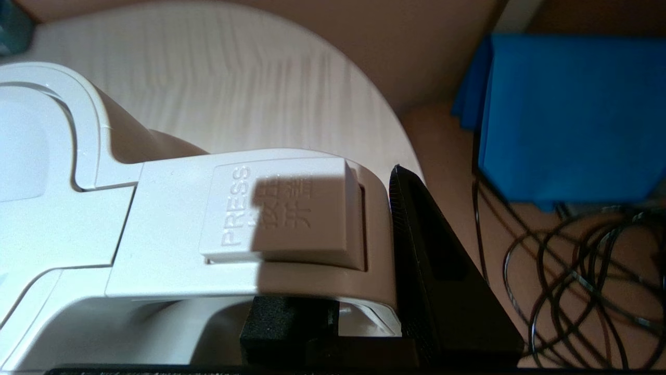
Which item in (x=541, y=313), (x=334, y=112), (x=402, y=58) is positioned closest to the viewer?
(x=334, y=112)

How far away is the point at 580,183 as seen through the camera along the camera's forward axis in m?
0.497

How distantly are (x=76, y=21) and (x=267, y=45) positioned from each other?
273 millimetres

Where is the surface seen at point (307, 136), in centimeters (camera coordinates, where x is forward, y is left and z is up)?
(30.5, 2.5, 4.8)

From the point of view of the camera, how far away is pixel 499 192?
0.496 m

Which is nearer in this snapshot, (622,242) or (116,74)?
(116,74)

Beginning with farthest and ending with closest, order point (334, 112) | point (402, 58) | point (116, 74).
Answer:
point (402, 58) > point (116, 74) > point (334, 112)

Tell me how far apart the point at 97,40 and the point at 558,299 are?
714mm

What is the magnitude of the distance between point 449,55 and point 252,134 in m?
0.429

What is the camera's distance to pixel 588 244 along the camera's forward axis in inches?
20.31

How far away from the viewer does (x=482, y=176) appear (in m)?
0.586

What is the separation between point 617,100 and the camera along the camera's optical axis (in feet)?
1.574

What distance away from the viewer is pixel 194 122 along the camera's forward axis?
0.330m

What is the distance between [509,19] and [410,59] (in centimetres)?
15.9

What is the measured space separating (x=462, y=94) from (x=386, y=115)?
352 mm

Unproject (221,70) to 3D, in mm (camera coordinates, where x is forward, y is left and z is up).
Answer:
(350, 118, 125)

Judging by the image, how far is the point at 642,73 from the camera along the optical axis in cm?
47.9

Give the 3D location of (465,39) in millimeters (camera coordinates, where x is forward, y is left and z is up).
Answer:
(556, -220, 250)

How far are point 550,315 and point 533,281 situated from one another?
0.052 metres

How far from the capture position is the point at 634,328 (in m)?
0.472

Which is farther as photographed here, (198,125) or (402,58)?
(402,58)

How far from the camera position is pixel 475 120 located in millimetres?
587

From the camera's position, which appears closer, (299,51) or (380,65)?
(299,51)
